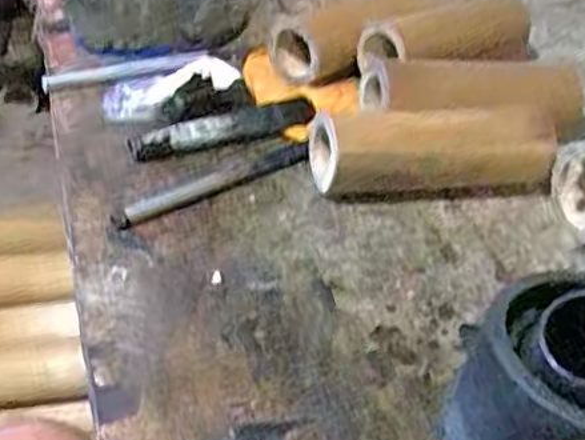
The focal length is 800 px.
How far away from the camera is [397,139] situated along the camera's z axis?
58.4cm

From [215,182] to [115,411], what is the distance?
0.668 ft

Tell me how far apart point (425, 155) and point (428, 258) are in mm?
79

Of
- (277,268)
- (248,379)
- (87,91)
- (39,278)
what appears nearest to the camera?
(248,379)

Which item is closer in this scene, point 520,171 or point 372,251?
point 372,251

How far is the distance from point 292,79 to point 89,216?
0.778 ft

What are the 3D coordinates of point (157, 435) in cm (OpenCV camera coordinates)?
(-7.3, 11.6, 42.8)

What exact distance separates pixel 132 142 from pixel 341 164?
0.538 ft

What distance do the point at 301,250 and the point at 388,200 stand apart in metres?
0.08

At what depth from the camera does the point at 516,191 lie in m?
0.63

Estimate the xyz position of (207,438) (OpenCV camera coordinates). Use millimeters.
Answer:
(-46, 118, 432)

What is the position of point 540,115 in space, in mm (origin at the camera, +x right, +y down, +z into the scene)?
(182, -77, 602)

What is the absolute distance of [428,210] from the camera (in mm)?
599

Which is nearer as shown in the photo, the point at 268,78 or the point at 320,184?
the point at 320,184

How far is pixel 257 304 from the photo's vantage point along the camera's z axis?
51.2 cm

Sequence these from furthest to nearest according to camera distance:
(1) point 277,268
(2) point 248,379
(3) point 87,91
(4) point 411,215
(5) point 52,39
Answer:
(5) point 52,39 → (3) point 87,91 → (4) point 411,215 → (1) point 277,268 → (2) point 248,379

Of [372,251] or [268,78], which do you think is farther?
[268,78]

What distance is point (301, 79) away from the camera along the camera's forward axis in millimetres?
694

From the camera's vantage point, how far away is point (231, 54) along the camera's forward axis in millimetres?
738

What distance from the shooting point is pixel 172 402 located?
0.45 m

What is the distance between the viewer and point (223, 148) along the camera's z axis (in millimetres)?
619

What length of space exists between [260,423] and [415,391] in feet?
0.31

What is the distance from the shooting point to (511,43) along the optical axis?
763 millimetres
